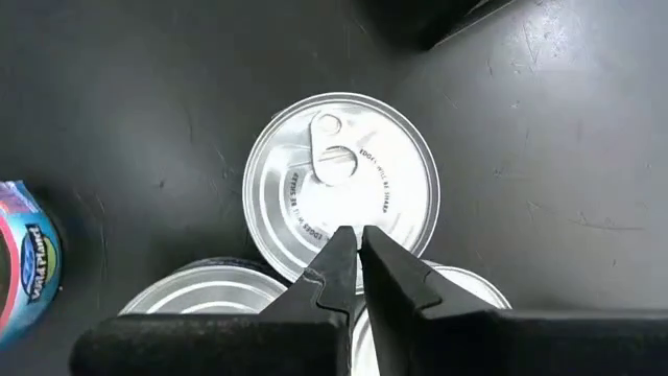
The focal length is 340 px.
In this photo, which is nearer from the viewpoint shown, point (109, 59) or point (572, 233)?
point (109, 59)

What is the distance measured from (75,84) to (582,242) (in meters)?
0.28

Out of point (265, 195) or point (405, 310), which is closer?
point (405, 310)

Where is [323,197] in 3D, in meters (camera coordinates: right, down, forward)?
(-0.004, 0.005, 0.139)

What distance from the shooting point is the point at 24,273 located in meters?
0.12

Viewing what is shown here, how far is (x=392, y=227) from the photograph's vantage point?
142mm

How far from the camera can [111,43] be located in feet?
0.53

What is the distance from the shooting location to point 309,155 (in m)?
0.14

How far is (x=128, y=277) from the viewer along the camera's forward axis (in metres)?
0.15

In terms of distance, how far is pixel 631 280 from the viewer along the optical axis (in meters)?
0.20

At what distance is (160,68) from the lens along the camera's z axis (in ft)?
0.54

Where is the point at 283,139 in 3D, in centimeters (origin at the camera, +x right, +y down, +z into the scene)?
(-1.9, -1.8, 13.6)

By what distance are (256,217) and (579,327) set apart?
0.11 metres

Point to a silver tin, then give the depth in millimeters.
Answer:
(339,179), 139 millimeters

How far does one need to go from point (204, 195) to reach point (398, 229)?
9.2 centimetres

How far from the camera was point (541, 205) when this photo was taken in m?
0.20

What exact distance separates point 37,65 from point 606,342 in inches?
8.39

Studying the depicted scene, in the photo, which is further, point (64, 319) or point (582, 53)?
point (582, 53)
